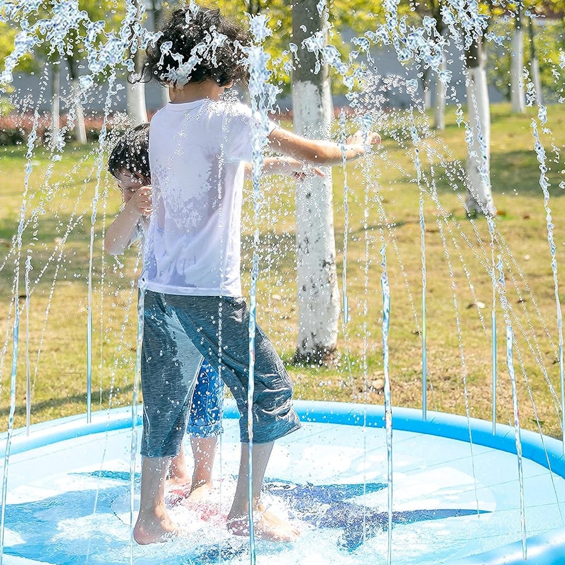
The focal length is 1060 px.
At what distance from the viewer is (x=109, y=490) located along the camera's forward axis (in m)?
4.09

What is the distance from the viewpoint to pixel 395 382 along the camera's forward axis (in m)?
5.82

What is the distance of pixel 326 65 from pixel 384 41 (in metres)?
1.94

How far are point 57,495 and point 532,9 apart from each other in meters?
12.9

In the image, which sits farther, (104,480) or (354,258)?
(354,258)

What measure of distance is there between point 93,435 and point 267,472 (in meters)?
0.94

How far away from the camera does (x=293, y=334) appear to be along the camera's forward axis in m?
6.78

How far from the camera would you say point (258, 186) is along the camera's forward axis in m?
3.18

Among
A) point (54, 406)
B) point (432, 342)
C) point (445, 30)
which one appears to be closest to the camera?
point (54, 406)

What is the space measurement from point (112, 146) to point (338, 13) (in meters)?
13.1

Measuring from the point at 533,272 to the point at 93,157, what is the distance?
24.3 feet

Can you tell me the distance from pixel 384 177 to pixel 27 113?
972 cm

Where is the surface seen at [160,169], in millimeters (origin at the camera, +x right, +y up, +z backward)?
(-370, 343, -3227)

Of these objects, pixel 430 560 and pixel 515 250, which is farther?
pixel 515 250

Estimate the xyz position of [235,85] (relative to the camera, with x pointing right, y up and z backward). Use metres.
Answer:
(-0.15, 0.62, -3.36)

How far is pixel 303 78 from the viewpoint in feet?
19.2

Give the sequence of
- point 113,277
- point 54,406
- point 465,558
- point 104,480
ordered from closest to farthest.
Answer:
1. point 465,558
2. point 104,480
3. point 54,406
4. point 113,277

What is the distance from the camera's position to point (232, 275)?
324cm

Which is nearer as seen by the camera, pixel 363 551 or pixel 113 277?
pixel 363 551

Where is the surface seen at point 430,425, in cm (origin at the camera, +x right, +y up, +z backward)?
(66, -64, -477)

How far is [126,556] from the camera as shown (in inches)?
134

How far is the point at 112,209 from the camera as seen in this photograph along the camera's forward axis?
12.0m

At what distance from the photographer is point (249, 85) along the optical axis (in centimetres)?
321
